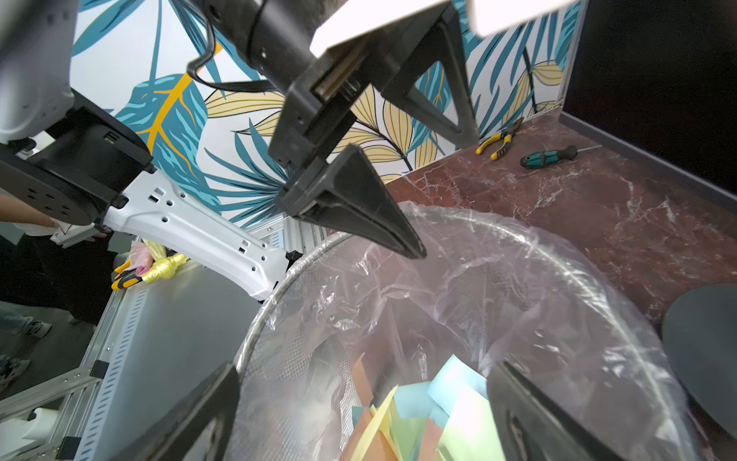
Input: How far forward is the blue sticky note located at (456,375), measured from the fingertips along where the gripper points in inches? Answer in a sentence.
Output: In the gripper's forward direction, the gap from the tips to the blue sticky note located at (456,375) measures 5.0 inches.
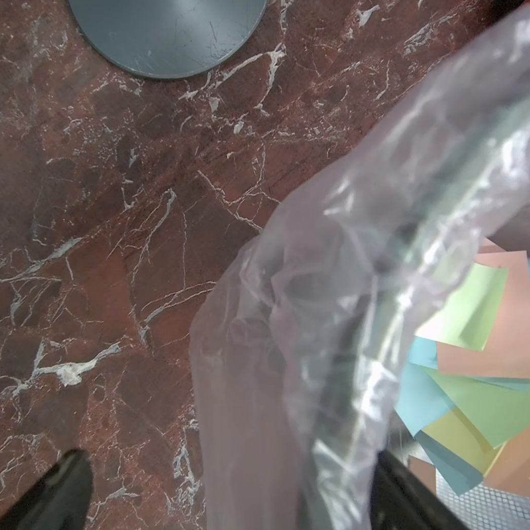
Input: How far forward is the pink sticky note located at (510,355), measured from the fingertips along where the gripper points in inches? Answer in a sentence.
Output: In the gripper's forward direction, the gap from the tips to the pink sticky note located at (510,355) measures 3.8 inches.
